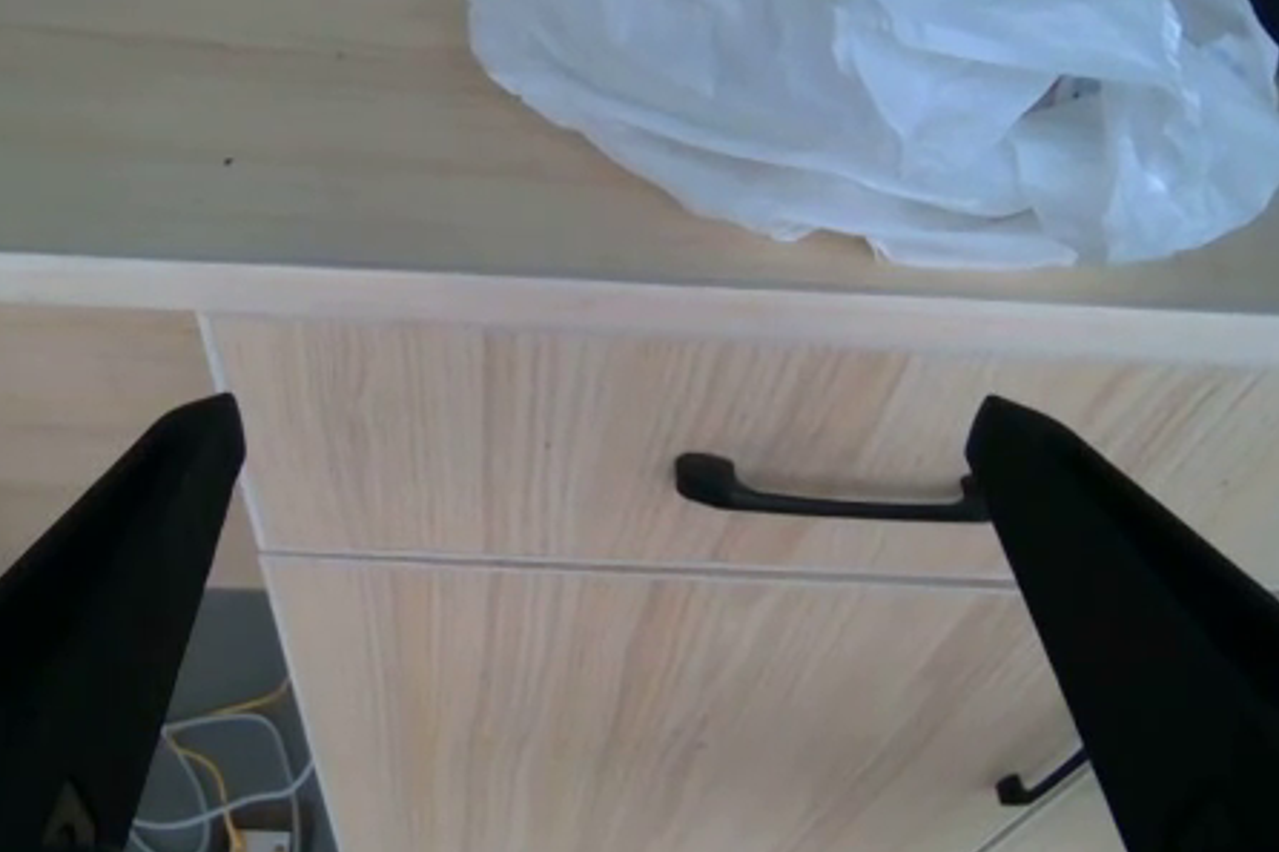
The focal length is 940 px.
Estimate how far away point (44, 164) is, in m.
0.314
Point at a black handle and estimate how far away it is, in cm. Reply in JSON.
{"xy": [1019, 793], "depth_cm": 55.7}
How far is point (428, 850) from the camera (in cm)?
67.6
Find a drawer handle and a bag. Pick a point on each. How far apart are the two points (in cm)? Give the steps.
Drawer handle: at (706, 477), depth: about 35.0 cm
Bag: at (982, 98), depth: about 23.5 cm
Offset across the image: about 11.0 cm
Depth offset = 35.0 - 23.5 = 11.5 cm
Total distance = sqrt(offset across the image^2 + depth offset^2) = sqrt(11.0^2 + 11.5^2) = 15.9 cm
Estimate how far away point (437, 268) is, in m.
0.294
